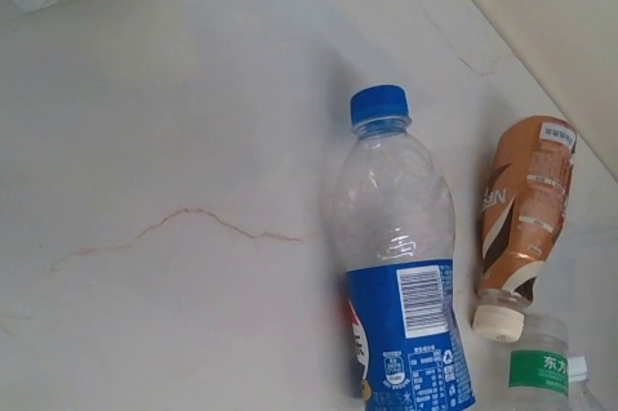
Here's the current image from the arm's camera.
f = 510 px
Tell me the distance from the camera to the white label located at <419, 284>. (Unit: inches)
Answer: 9.5
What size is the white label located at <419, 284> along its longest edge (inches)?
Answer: 1.3
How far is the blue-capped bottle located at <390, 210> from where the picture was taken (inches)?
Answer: 9.7
